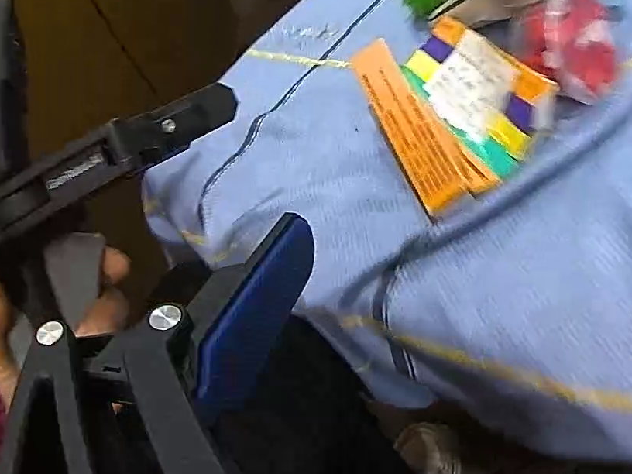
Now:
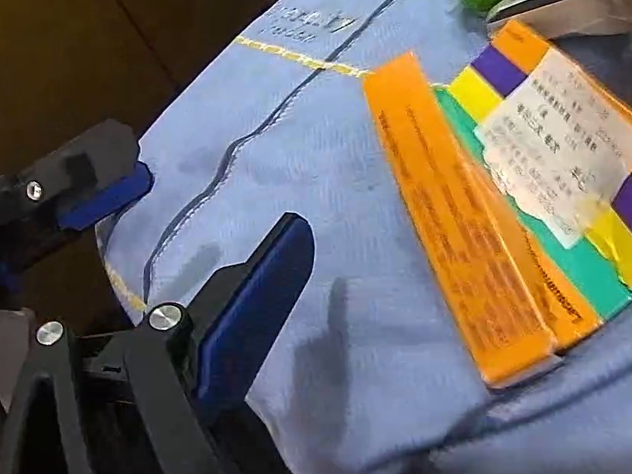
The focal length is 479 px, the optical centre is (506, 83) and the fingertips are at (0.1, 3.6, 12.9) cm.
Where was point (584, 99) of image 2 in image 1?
[486, 56]
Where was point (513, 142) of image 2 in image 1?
[446, 88]
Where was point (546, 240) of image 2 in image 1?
[466, 139]
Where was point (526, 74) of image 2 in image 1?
[453, 48]
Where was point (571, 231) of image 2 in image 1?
[480, 132]
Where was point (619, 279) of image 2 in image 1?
[508, 154]
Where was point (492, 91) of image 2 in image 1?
[433, 61]
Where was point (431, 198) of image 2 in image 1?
[396, 118]
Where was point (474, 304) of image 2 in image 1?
[421, 170]
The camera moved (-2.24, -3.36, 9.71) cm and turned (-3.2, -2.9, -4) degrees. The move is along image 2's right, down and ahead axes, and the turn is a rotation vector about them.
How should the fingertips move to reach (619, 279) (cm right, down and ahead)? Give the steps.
In image 1: (508, 154)
Lens distortion: too large to triangulate
Estimated depth ≈ 11.2 cm
Right of the camera ≈ 2.9 cm
Down from the camera ≈ 5.0 cm
Offset = (right, down, depth) - fingertips = (2.9, 5.0, 11.2) - (0.1, 3.6, 12.9) = (2.8, 1.4, -1.7) cm
Is that point where the fingertips would close? maybe
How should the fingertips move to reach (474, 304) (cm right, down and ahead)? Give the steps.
In image 1: (421, 170)
Lens distortion: too large to triangulate
Estimated depth ≈ 11.1 cm
Right of the camera ≈ -0.8 cm
Down from the camera ≈ 5.5 cm
Offset = (right, down, depth) - fingertips = (-0.8, 5.5, 11.1) - (0.1, 3.6, 12.9) = (-0.9, 1.9, -1.8) cm
Is that point where the fingertips would close? maybe
